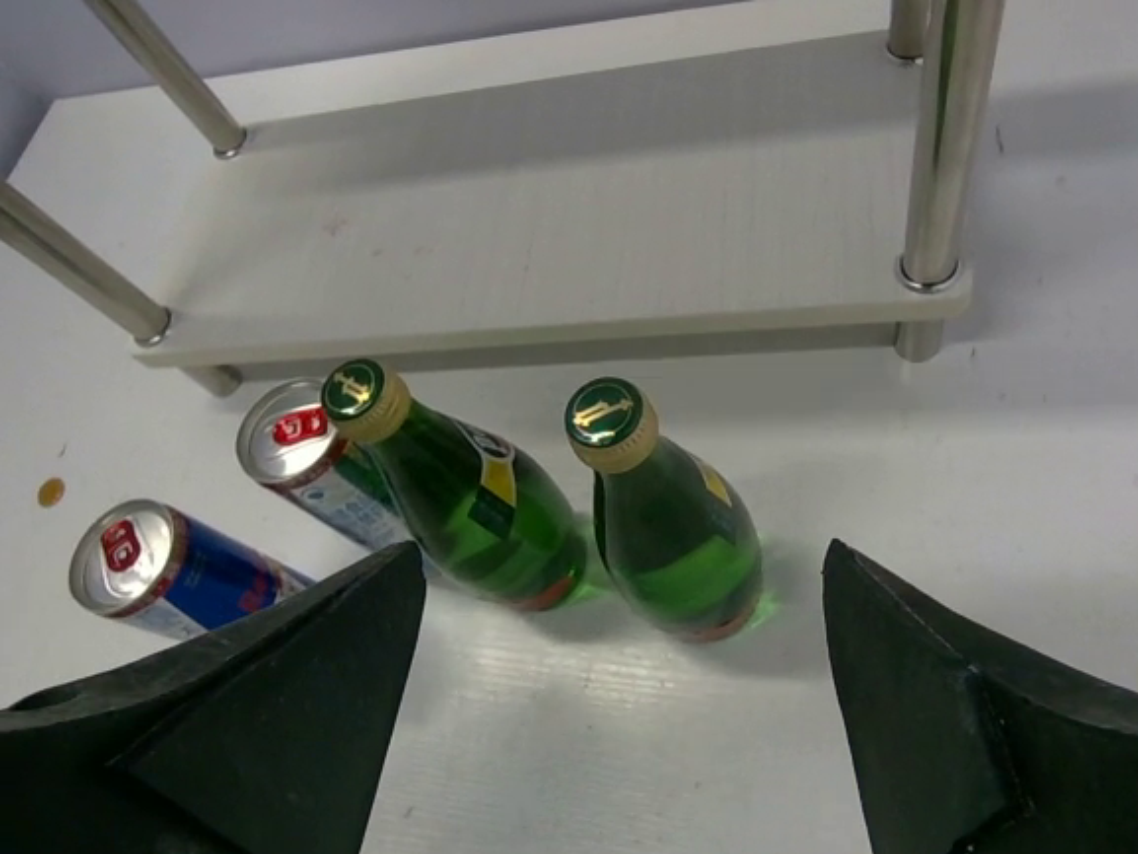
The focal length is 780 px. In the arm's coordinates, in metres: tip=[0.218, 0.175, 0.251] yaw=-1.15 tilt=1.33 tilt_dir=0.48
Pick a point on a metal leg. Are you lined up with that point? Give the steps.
Metal leg: pixel (961, 40)
Where the gripper would land if lowered straight down: (771, 731)
Offset right in the picture ≈ 0.099 m
Offset up in the picture ≈ 0.198 m
Picture right, in the arm's axes = (cos(yaw), sin(yaw)) = (cos(-1.15), sin(-1.15)) = (0.408, -0.913)
Picture up, in the arm's axes = (-sin(yaw), cos(yaw)) = (0.913, 0.408)
Move = offset right * picture right + offset up * picture up = 0.099 * (0.408, -0.913) + 0.198 * (0.913, 0.408) = (0.221, -0.010) m
New position = tip + move = (0.218, 0.175) + (0.221, -0.010) = (0.439, 0.165) m
Distance to move = sqrt(0.221^2 + (-0.010)^2) = 0.221 m
Lined up (within 0.02 m)? 0.221 >= 0.02, so no
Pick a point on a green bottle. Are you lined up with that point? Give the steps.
Green bottle: pixel (677, 541)
Where the gripper would land if lowered straight down: (771, 731)
Offset right in the picture ≈ -0.017 m
Offset up in the picture ≈ 0.053 m
Picture right, in the arm's axes = (cos(yaw), sin(yaw)) = (cos(-1.15), sin(-1.15)) = (0.408, -0.913)
Picture up, in the arm's axes = (-sin(yaw), cos(yaw)) = (0.913, 0.408)
Move = offset right * picture right + offset up * picture up = -0.017 * (0.408, -0.913) + 0.053 * (0.913, 0.408) = (0.041, 0.037) m
New position = tip + move = (0.218, 0.175) + (0.041, 0.037) = (0.259, 0.212) m
Distance to move = sqrt(0.041^2 + 0.037^2) = 0.055 m
Lined up (within 0.02 m)? 0.055 >= 0.02, so no
